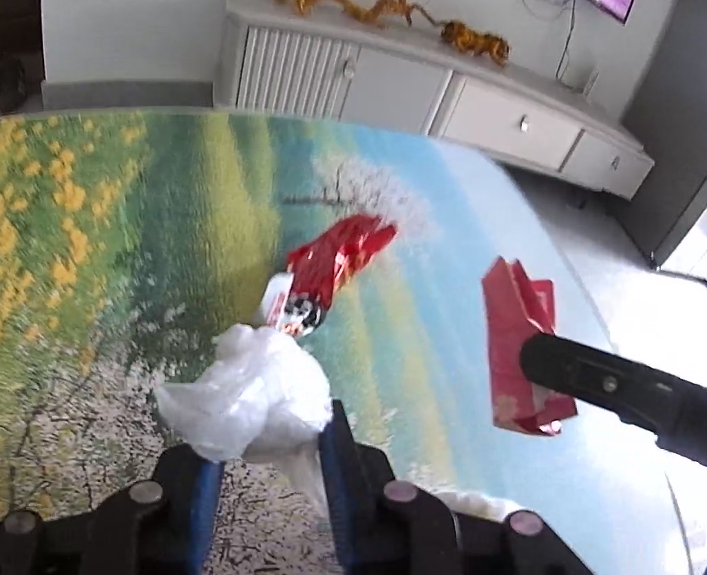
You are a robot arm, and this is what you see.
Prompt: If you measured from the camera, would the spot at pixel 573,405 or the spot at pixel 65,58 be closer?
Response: Pretty sure it's the spot at pixel 573,405.

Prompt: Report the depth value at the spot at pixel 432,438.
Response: I'd estimate 7.8 in.

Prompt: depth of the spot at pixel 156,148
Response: Close to 11.1 in.

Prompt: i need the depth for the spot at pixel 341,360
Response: Its depth is about 8.3 in.

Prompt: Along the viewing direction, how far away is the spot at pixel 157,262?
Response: Depth: 8.4 in.

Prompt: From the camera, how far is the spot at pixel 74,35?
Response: Estimated at 36.1 in.

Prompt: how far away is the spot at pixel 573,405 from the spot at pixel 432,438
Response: About 3.1 in apart.

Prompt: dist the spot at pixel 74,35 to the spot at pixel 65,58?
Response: They're about 3.6 in apart.

